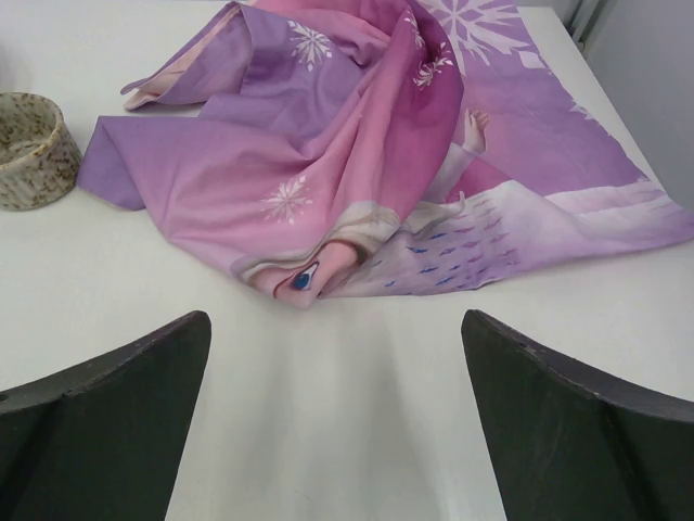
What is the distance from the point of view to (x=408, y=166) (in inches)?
9.95

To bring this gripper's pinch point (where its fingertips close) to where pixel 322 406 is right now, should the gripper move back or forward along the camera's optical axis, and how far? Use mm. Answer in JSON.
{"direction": "forward", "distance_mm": 66}

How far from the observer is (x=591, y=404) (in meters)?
0.076

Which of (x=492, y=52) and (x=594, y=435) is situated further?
(x=492, y=52)

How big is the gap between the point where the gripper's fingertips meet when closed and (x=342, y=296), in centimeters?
10.1

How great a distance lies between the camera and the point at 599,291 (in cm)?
26.2

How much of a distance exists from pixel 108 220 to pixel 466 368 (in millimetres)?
238

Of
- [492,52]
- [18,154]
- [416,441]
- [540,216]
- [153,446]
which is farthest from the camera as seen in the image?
[492,52]

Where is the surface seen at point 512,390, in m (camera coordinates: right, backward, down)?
(0.043, -0.110, 0.033)

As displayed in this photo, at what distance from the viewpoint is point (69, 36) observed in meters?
0.380

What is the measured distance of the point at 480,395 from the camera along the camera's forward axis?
0.440 feet

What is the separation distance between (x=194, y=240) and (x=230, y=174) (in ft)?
0.152

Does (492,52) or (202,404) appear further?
(492,52)

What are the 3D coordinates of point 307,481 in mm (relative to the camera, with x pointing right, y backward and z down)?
(-18, -196, 101)

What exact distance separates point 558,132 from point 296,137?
0.202 meters

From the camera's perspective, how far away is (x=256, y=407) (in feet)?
0.700

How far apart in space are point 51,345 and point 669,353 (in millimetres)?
344

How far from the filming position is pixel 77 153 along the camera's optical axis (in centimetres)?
28.4

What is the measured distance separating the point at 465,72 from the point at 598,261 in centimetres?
19.4

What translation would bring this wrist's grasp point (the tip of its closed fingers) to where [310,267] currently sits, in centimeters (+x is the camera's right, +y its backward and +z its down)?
(-1.5, -7.3, -1.8)

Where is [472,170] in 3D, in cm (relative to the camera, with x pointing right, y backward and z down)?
(8.2, -27.7, -6.1)

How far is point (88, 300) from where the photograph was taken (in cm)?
24.0

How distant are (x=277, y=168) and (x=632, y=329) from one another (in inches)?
9.27

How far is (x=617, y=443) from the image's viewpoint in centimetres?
6.8

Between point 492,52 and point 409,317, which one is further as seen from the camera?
point 492,52

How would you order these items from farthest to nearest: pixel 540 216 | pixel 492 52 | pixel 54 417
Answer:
pixel 492 52 > pixel 540 216 > pixel 54 417

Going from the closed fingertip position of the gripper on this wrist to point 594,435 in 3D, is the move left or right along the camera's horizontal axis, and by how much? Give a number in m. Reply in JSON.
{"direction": "right", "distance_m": 0.047}
